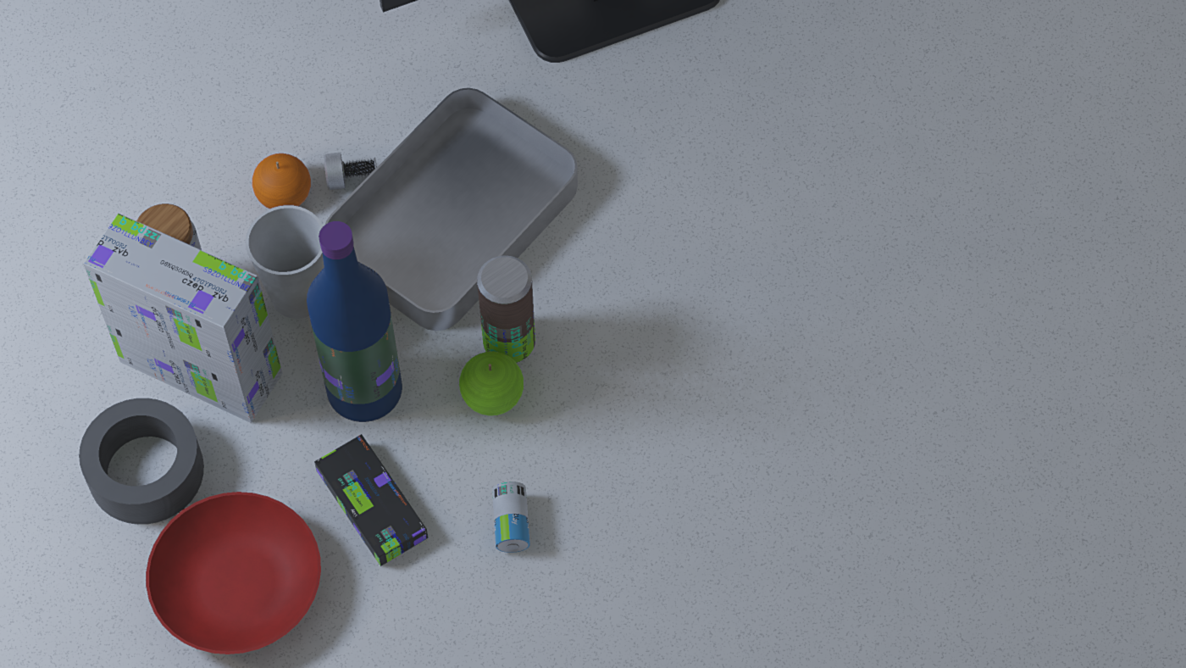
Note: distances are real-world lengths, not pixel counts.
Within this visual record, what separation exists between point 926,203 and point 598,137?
35.1 cm

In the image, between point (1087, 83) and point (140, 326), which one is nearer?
point (140, 326)

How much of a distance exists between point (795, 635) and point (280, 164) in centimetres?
71.3

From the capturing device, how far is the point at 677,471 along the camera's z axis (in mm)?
2440

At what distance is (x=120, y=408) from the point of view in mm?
2422

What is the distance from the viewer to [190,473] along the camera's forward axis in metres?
2.39

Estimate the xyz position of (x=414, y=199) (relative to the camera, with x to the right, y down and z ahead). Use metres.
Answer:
(-0.186, -0.140, 2.586)

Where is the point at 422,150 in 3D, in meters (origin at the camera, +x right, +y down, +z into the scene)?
(-0.180, -0.193, 2.614)

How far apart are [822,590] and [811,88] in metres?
0.58

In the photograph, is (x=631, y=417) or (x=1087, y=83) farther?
(x=1087, y=83)

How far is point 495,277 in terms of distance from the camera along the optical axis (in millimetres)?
2391

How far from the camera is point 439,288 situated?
2.54m

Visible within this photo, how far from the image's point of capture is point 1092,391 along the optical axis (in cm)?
247.9

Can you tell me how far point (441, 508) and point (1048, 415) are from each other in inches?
23.95

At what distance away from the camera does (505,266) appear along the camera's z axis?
7.862 ft

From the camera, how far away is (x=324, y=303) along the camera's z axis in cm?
228.9

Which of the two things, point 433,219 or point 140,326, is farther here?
point 433,219
